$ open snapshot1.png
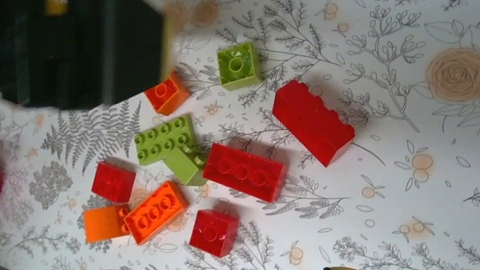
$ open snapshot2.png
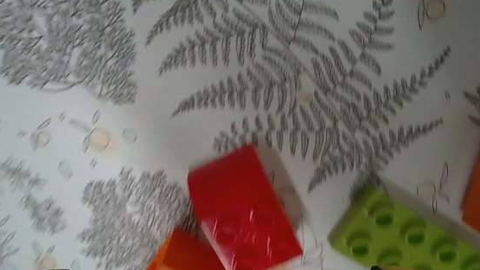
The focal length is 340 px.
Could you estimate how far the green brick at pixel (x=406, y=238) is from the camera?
about 13.8 centimetres
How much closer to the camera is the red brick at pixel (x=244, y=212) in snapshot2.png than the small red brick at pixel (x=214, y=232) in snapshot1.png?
14.5 centimetres
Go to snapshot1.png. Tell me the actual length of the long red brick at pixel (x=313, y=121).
about 6.6 centimetres
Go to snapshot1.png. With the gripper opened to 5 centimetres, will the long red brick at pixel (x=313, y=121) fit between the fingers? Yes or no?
yes
